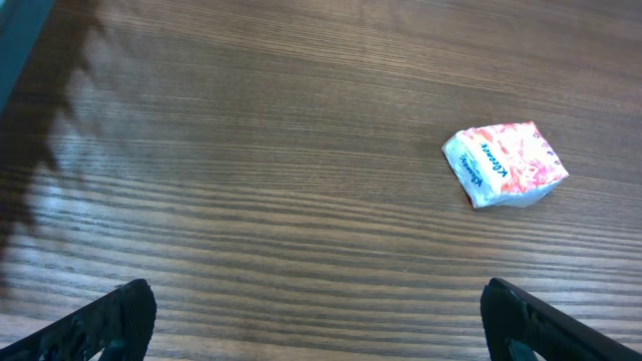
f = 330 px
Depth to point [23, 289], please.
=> 16.5 centimetres
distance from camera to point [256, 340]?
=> 17.8 centimetres
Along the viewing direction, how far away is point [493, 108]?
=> 29.0 centimetres
